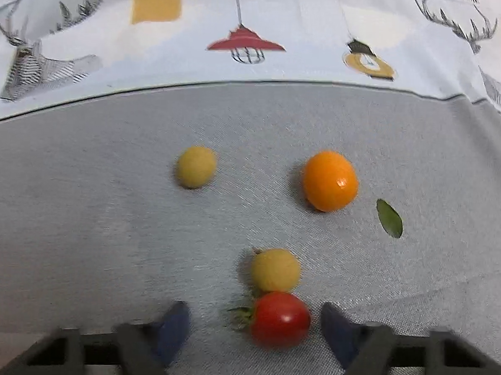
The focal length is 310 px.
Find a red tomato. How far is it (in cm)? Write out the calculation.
Pixel: (282, 320)
Endpoints: (253, 315), (310, 325)
Span in the image = √((310 - 253)² + (325 - 315)²) = 58 px
Physical span ≈ 2.9 cm
Depth = focal length × physical span / span in the image = 310 × 2.9 / 58 = 15.5 cm
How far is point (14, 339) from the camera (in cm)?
14.1
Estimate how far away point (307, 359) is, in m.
0.16
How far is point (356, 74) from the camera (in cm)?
28.5
